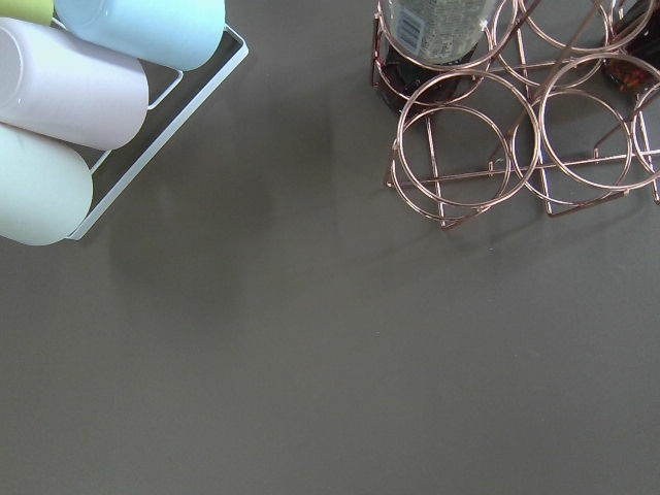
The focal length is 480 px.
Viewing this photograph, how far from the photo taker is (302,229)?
1.355 feet

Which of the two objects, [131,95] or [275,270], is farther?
[275,270]

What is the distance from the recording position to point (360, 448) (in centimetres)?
39.6

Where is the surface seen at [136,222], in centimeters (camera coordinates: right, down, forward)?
(-16.9, -2.5, 41.9)

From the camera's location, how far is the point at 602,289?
39.8 centimetres

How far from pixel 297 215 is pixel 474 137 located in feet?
0.546

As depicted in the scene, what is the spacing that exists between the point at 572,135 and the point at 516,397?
226mm

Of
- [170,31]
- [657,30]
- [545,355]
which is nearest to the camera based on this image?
[170,31]

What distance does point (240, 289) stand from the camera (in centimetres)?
41.1

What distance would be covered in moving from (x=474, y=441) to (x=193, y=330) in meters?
0.252

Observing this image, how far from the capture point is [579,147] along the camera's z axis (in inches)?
16.03

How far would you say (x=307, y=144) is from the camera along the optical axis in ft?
1.373

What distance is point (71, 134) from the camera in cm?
31.0

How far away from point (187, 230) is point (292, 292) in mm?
107

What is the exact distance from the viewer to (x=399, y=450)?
1.294 ft

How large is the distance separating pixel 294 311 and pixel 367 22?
0.863 feet

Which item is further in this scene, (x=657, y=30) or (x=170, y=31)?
(x=657, y=30)

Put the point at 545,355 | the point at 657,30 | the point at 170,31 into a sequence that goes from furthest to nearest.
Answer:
the point at 545,355
the point at 657,30
the point at 170,31

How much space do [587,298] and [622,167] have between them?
0.116m

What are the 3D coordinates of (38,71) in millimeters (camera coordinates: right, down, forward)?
(-165, -101, 270)

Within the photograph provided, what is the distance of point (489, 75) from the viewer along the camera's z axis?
0.300m

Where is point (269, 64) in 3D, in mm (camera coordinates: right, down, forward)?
(-54, -165, 426)

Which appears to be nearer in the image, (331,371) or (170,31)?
(170,31)
